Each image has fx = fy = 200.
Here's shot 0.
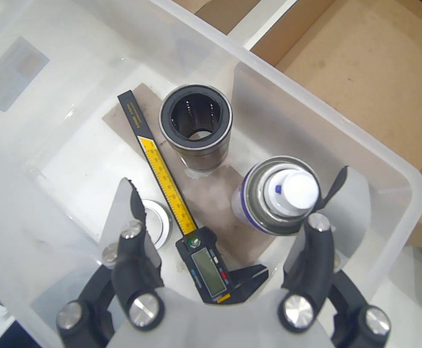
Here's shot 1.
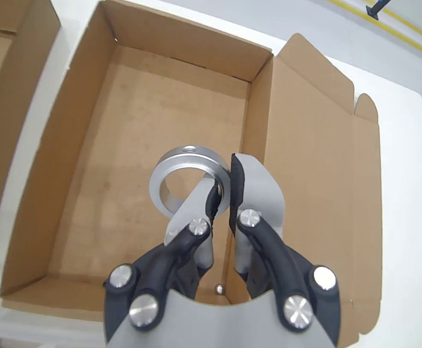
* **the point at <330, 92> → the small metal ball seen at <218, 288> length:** 0.328 meters
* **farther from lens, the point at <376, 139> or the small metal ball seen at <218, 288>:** The point at <376, 139>
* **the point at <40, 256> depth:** 0.205 meters
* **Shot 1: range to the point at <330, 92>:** 0.303 meters
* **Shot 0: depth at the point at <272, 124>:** 0.160 meters
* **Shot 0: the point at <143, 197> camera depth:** 0.204 meters
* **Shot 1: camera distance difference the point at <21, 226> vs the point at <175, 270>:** 0.102 meters
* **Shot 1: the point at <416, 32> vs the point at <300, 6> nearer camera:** The point at <300, 6>
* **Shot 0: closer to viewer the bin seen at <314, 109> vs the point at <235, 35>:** The bin seen at <314, 109>
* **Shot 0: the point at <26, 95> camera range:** 0.179 meters
